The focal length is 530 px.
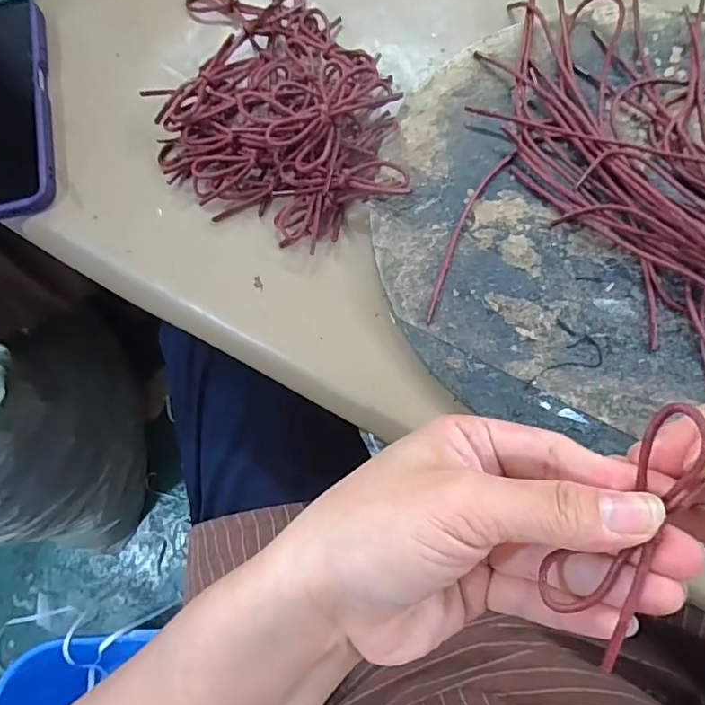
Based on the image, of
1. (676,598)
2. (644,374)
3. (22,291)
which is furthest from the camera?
(22,291)

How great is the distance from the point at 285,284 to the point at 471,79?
0.552 ft

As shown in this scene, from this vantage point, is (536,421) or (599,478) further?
(536,421)

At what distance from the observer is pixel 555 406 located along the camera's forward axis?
0.28m

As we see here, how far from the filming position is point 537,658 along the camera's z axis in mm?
302

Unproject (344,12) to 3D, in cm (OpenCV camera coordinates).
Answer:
(-0.5, -22.6, 36.1)

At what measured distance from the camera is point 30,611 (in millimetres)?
986

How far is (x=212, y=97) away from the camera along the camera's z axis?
33.7 cm

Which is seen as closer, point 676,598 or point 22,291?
point 676,598

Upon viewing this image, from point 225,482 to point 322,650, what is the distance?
0.24 meters

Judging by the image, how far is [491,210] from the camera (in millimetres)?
304

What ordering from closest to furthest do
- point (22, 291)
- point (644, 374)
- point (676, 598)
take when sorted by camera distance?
point (676, 598) < point (644, 374) < point (22, 291)

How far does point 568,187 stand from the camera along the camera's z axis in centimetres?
29.5

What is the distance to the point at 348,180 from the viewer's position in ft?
1.02

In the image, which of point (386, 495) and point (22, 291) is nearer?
point (386, 495)

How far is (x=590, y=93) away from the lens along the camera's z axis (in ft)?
1.02

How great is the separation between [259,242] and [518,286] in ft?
0.52

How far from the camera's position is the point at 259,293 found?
0.33 meters

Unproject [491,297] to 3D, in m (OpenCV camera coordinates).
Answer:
(0.078, -0.031, 0.293)

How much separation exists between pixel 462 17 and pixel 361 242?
0.17 metres

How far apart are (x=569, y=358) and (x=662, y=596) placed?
15.4 cm

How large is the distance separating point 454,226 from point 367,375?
10.0cm

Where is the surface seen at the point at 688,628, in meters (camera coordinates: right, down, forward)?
(0.237, 0.194, 0.353)
